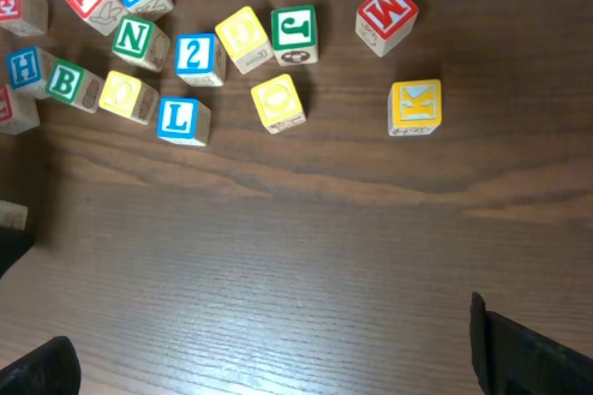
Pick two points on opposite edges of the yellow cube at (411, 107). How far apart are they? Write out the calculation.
Real size ≈ 3.2 cm
Opposite edges: (389, 107), (441, 107)
Apparent size = 441 - 389 = 52 px
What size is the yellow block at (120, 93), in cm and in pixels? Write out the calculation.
Real size ≈ 3.0 cm
Opposite edges: (113, 112), (127, 75)
Apparent size = √((127 - 113)² + (112 - 75)²) = 40 px
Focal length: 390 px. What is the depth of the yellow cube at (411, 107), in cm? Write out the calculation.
Distance = focal length × real size / apparent size = 390 × 3.2 / 52 = 24.0 cm
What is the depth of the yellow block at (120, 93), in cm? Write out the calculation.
Distance = focal length × real size / apparent size = 390 × 3.0 / 40 = 29.2 cm
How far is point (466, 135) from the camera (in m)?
0.28
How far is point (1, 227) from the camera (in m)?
0.29
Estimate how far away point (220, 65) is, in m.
0.29
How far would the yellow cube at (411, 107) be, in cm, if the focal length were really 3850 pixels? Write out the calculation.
Distance = focal length × real size / apparent size = 3850 × 3.2 / 52 = 236.9 cm
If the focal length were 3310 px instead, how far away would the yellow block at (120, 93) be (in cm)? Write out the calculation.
Distance = focal length × real size / apparent size = 3310 × 3.0 / 40 = 248.2 cm
